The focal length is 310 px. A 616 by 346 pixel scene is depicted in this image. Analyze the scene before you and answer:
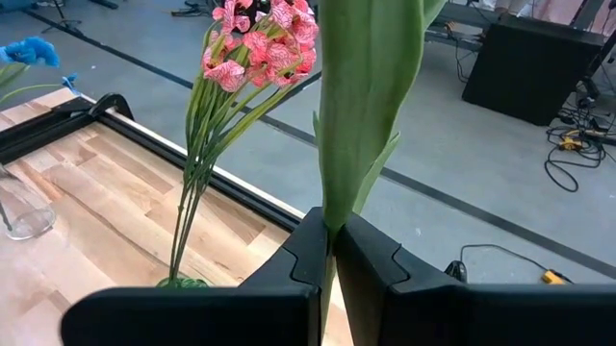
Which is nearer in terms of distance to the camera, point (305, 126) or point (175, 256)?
point (175, 256)

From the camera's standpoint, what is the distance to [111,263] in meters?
0.405

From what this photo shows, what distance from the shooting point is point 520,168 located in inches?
72.34

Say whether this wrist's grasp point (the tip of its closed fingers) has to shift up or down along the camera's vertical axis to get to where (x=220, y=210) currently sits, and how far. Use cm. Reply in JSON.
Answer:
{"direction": "down", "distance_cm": 4.4}

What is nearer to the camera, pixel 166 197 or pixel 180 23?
pixel 166 197

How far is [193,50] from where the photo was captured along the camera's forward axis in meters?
2.889

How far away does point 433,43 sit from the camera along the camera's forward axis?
314.5 cm

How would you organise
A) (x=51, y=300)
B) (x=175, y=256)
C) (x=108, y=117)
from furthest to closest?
(x=108, y=117) → (x=51, y=300) → (x=175, y=256)

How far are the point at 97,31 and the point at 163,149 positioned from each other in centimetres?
349.0

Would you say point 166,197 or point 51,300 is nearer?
point 51,300

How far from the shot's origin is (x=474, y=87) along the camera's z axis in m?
2.266

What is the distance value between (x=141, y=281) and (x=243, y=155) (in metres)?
1.502

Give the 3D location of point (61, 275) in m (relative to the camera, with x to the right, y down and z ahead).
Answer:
(-0.310, 0.134, 0.391)

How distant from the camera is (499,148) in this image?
6.464ft

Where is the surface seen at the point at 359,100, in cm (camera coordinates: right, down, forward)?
(1.4, -1.8, 8.3)

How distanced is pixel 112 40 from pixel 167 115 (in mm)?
1557

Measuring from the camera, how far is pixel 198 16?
3527 millimetres

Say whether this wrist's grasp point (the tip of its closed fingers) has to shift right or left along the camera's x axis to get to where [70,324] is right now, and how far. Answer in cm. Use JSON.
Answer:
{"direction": "left", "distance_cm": 3.6}

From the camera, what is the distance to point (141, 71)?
2.584 m

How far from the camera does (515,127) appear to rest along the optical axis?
2.139m

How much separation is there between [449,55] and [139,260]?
3217 mm

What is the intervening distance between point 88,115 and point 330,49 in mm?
700

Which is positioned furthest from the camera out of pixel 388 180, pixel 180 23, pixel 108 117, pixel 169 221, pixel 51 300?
pixel 180 23

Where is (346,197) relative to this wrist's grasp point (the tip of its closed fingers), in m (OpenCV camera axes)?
(0.001, -0.010, -0.015)

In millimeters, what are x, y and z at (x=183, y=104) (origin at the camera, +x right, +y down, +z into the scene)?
(-881, -471, 2232)

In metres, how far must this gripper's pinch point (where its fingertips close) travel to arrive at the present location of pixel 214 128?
0.151

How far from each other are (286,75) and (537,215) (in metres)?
1.839
